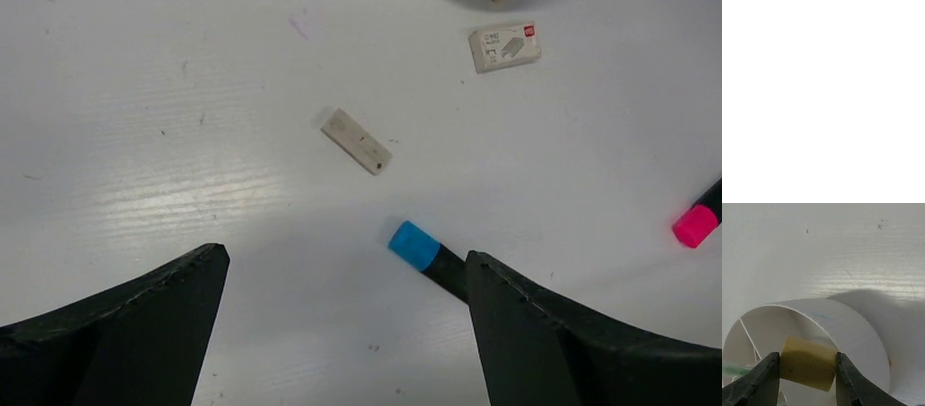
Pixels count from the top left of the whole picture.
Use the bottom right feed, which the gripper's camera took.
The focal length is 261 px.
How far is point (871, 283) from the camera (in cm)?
25.4
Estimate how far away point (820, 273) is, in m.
0.282
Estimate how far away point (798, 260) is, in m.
0.294
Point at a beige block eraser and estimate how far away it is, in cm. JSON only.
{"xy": [810, 360], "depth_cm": 14.0}
